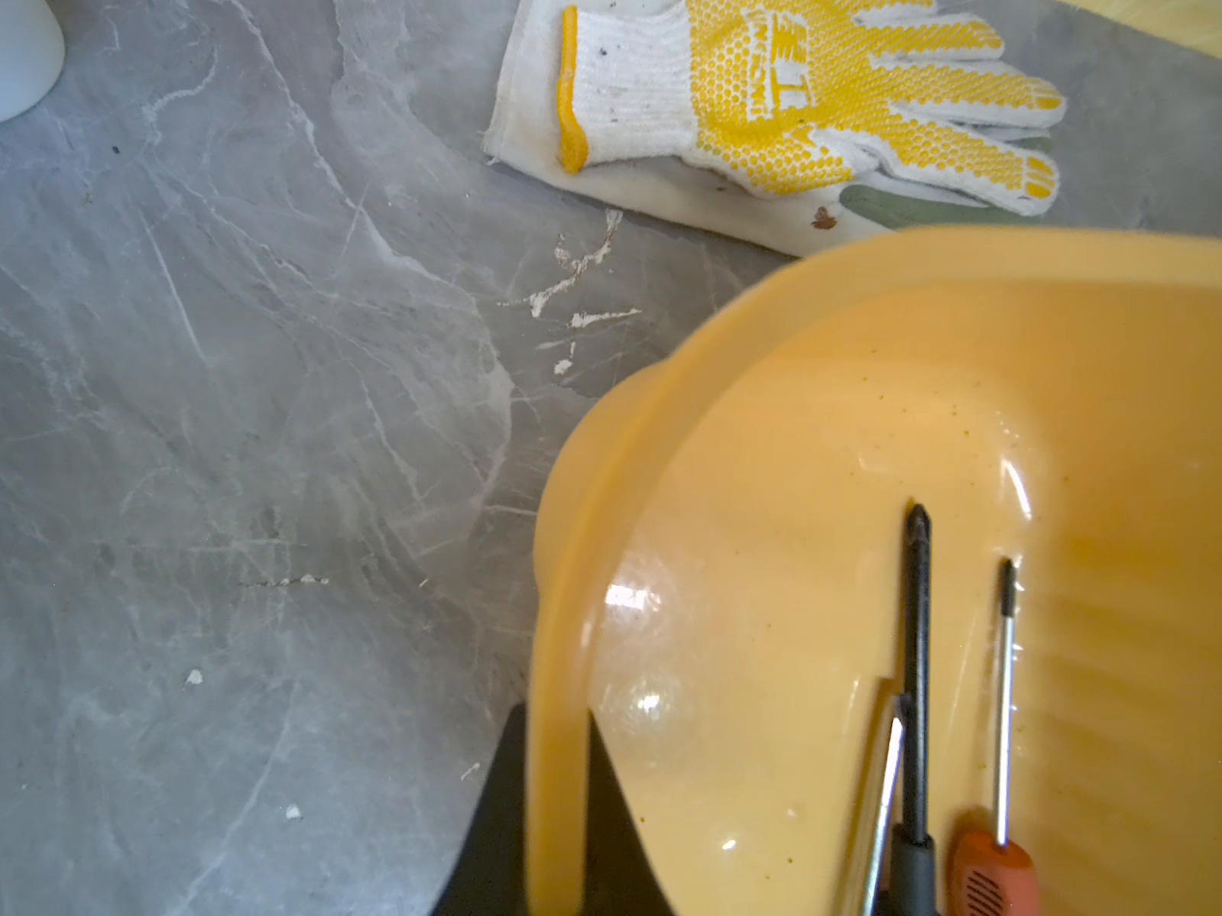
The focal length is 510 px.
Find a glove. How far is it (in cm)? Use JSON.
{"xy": [790, 92], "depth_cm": 22.1}
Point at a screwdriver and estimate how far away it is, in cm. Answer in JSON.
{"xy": [993, 875], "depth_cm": 13.9}
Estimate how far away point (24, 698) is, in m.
0.151
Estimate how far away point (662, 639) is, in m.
0.136
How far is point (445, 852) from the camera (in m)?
0.154
